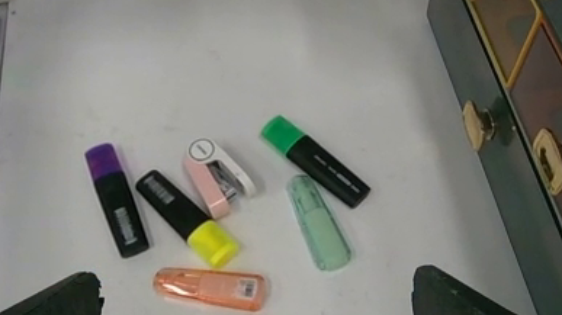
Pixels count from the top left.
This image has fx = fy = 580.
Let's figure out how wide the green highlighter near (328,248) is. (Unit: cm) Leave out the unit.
2.7
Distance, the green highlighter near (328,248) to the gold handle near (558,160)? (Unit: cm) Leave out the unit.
17.2
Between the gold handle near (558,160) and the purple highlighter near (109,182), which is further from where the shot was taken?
purple highlighter
